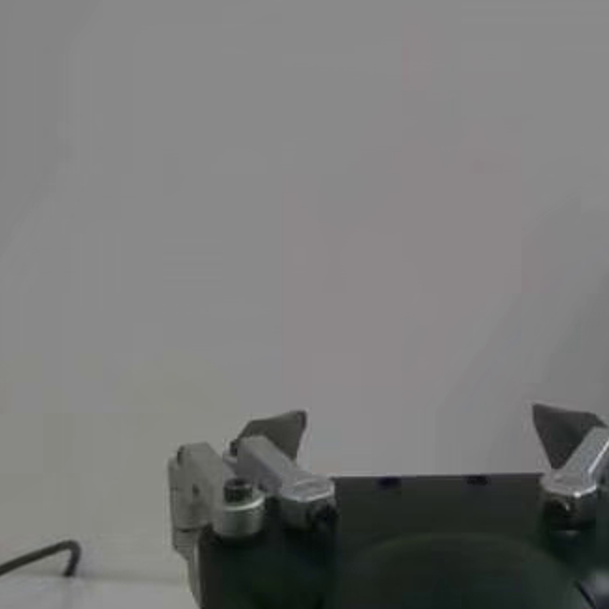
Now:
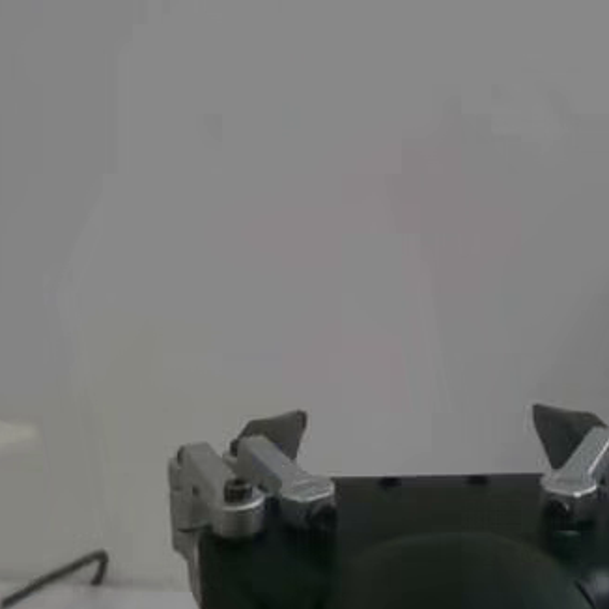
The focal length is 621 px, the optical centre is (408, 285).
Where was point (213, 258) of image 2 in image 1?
[191, 258]
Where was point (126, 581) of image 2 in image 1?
[99, 574]
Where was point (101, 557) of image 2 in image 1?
[72, 548]
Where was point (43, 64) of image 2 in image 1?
[34, 70]
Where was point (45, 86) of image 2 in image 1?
[35, 91]
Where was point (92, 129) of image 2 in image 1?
[78, 133]
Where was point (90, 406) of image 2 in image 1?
[66, 398]
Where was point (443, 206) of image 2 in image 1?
[415, 212]
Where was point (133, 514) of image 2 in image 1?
[104, 505]
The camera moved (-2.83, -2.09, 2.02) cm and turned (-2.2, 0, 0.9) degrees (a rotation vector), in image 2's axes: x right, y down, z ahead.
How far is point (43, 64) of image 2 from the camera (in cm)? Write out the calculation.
Match in image 1: (34, 70)
Lens distortion: small
With the camera's turn undone = (34, 70) rotated by (2.2, 0, -0.9) degrees = (25, 49)
Parallax in x = 25 - 43 = -18 px
Pixels from centre = 25 - 408 = -383 px
Depth = (focal length * move right - pixels from centre * move ahead) / parallax = (621 * (-2.83) - (-383) * 2.02) / (-18) = (-1757.43 - (-773.66)) / (-18) = -983.77 / (-18) = 54.7 cm
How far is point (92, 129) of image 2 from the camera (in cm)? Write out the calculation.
Match in image 1: (78, 133)
Lens distortion: small
With the camera's turn undone = (78, 133) rotated by (2.2, 0, -0.9) degrees = (72, 113)
Parallax in x = 72 - 92 = -20 px
Pixels from centre = 72 - 408 = -336 px
Depth = (focal length * move right - pixels from centre * move ahead) / parallax = (621 * (-2.83) - (-336) * 2.02) / (-20) = (-1757.43 - (-678.72)) / (-20) = -1078.71 / (-20) = 53.9 cm
